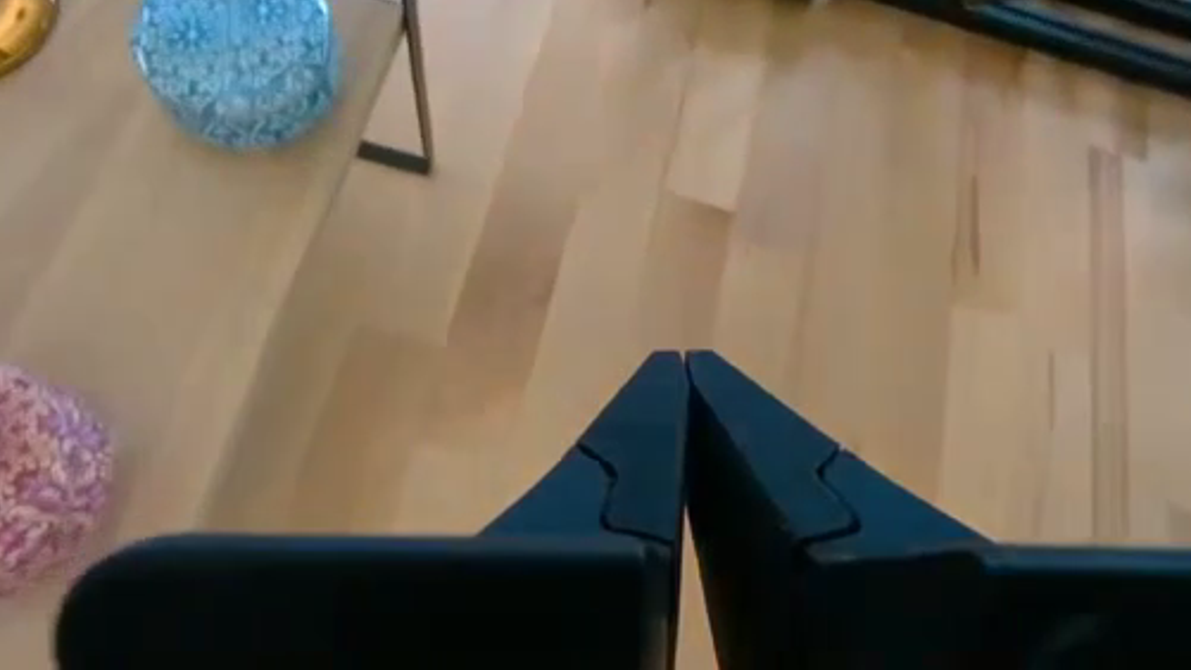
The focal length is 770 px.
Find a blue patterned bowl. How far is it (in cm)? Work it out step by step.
Position in the image: (236, 43)
Endpoints: (134, 51), (338, 51)
Span in pixels = 338 - 134 = 204 px
Actual span ≈ 6.1 cm
Distance from the camera = focal length × actual span / span in pixels = 770 × 6.1 / 204 = 23.0 cm
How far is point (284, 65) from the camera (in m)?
0.242
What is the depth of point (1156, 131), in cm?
53.8
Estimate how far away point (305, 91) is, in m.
0.247
